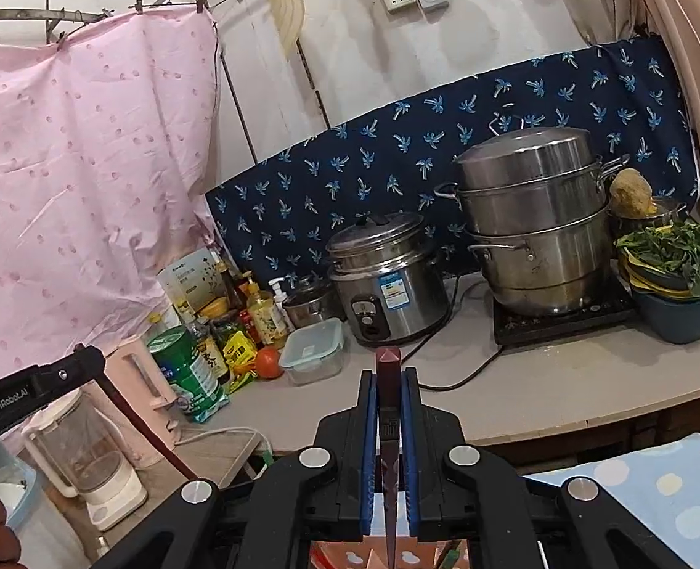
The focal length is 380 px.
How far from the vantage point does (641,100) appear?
63.2 cm

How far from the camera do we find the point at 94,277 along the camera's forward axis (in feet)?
2.619

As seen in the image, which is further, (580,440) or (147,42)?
(147,42)

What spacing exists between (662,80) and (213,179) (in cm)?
140.7

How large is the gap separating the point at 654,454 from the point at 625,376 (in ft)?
0.494

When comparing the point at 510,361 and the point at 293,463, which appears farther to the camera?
the point at 510,361

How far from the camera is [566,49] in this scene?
794 mm

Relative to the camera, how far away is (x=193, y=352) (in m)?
0.822

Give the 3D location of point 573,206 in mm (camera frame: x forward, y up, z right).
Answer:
(539, 130, 362)

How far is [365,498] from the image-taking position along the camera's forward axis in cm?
6.8

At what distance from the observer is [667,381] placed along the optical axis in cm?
40.7

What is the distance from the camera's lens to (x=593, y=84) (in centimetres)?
71.8

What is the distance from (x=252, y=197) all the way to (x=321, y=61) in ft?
1.562

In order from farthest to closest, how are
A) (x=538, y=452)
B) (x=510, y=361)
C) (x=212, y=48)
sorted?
(x=212, y=48) > (x=510, y=361) > (x=538, y=452)

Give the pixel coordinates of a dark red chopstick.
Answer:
[389,466]

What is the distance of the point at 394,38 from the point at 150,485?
1255 mm

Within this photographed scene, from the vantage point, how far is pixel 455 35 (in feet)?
2.899

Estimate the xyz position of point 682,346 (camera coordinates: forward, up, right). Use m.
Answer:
(0.447, -0.102, 0.544)
